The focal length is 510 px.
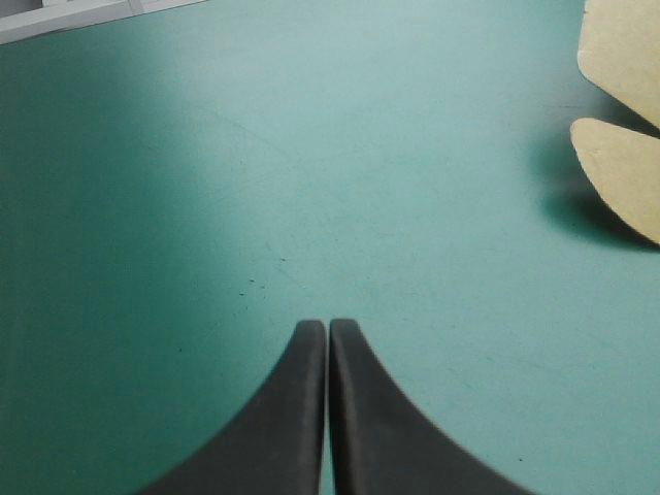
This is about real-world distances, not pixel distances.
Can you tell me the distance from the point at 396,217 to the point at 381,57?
0.735 feet

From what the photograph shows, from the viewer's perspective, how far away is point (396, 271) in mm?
403

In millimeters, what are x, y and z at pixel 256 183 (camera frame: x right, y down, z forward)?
(-64, -36, 468)

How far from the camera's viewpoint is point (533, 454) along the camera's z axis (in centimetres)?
31.9

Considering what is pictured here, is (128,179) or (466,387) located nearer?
(466,387)

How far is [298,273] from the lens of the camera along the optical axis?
0.407 metres

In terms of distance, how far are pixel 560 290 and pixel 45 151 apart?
485mm

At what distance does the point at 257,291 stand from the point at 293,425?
1.082 feet

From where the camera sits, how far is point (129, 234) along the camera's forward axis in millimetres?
441

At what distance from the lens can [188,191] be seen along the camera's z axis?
46.7 centimetres

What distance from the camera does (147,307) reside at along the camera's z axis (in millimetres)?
397

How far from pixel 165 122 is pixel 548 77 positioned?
397mm

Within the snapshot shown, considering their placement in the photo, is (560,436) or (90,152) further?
(90,152)

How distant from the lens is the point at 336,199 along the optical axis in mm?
451

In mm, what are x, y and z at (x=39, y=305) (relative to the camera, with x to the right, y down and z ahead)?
(-224, 66, 404)

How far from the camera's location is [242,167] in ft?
1.578

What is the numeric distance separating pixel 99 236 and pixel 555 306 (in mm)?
372

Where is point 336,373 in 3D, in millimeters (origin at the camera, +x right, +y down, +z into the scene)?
(2, 28, 93)

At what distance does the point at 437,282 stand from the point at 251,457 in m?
0.345

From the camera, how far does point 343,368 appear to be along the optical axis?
92 mm

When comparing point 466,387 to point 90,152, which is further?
point 90,152
